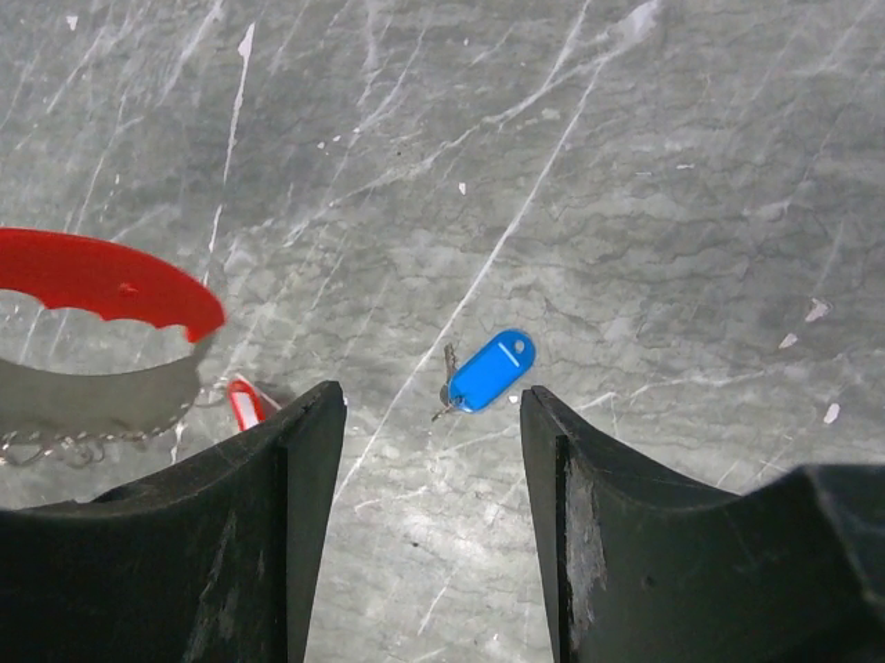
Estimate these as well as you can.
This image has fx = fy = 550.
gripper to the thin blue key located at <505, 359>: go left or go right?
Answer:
right
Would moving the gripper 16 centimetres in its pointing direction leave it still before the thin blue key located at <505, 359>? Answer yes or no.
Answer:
no
